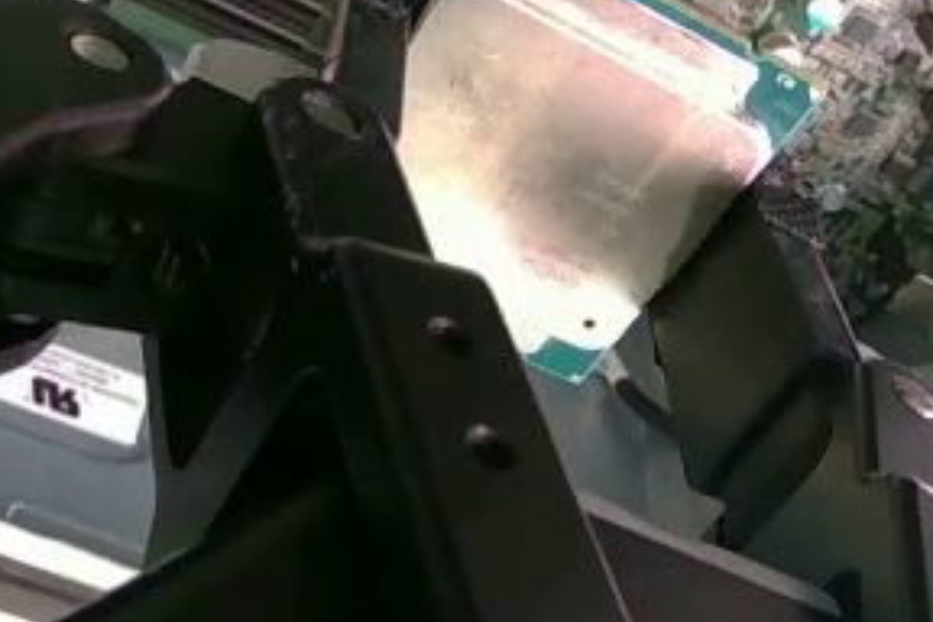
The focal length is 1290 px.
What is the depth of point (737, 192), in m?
0.148
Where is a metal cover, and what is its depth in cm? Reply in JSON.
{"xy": [578, 137], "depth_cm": 14.5}
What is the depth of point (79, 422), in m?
0.218
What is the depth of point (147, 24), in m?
0.302
